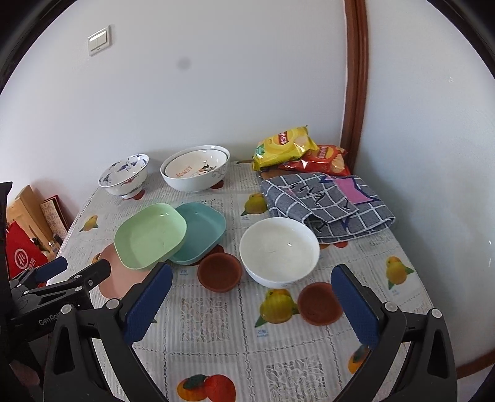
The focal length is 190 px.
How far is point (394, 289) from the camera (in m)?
0.256
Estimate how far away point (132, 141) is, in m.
0.523
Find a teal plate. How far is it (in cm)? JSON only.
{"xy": [207, 225], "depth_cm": 40.0}
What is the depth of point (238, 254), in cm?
34.4
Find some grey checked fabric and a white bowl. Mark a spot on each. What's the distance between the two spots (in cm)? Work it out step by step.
Grey checked fabric: pixel (312, 198), depth ≈ 40.4 cm
White bowl: pixel (279, 250), depth ≈ 32.3 cm
Difference across the image ≈ 12.7 cm
Depth difference = 40.4 - 32.3 = 8.1 cm
Straight-line distance = √(difference across the image² + depth difference²) = √(12.7² + 8.1²) = 15.1 cm
